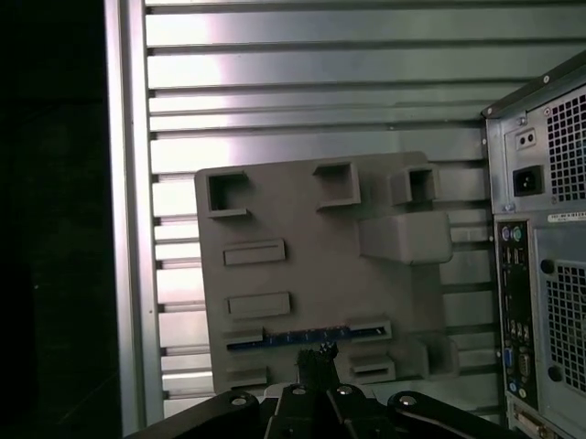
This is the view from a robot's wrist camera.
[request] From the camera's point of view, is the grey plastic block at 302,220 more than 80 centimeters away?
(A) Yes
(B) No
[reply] B
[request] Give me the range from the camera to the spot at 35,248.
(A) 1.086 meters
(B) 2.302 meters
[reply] A
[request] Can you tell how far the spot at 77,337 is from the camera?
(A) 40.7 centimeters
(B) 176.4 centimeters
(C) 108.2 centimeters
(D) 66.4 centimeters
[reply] C
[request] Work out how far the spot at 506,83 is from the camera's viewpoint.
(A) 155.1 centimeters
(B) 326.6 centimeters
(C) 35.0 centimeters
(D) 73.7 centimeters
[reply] C
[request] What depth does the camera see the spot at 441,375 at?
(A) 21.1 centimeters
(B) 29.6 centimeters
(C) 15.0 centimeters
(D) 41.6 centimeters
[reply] B
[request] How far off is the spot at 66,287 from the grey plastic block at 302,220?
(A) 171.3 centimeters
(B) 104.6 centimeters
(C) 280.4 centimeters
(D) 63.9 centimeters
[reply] B
